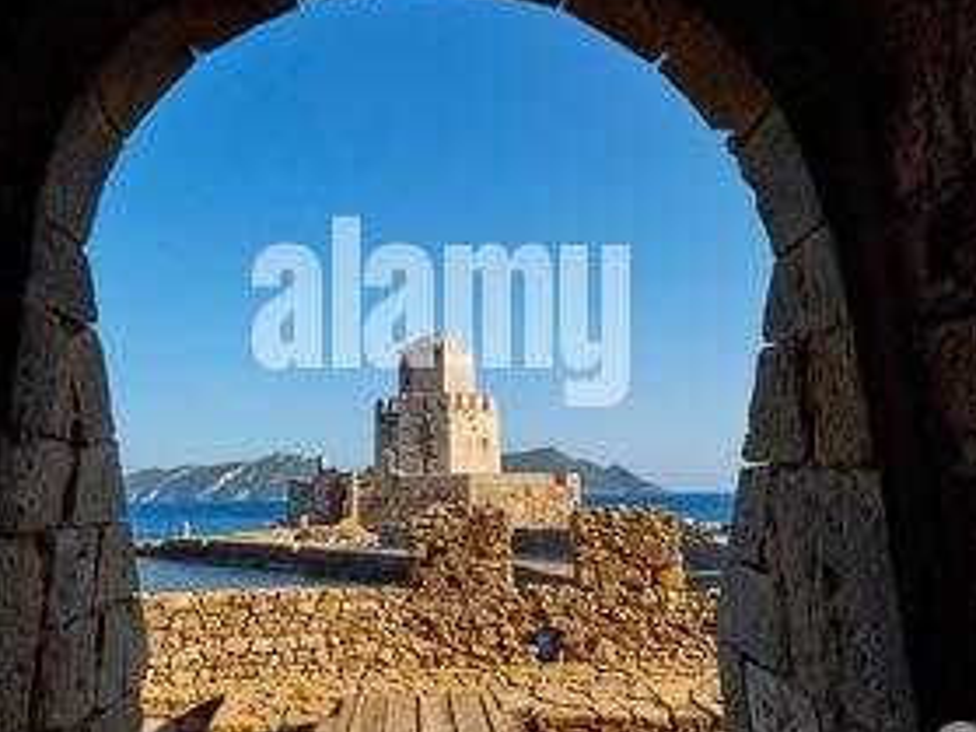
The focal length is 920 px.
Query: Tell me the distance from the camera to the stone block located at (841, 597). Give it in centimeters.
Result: 273 cm.
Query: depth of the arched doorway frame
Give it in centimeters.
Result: 300 cm.
